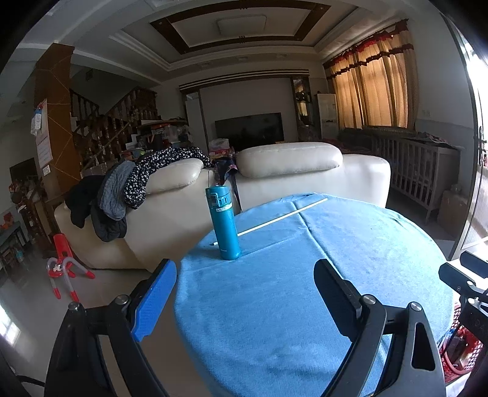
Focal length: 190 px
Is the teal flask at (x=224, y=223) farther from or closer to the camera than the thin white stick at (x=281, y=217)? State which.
Closer
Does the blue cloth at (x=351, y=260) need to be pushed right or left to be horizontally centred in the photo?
Left
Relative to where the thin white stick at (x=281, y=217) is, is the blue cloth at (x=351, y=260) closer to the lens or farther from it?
Closer
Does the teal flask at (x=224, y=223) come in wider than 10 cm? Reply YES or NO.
NO
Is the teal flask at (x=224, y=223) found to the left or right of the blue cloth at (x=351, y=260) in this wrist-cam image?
Left
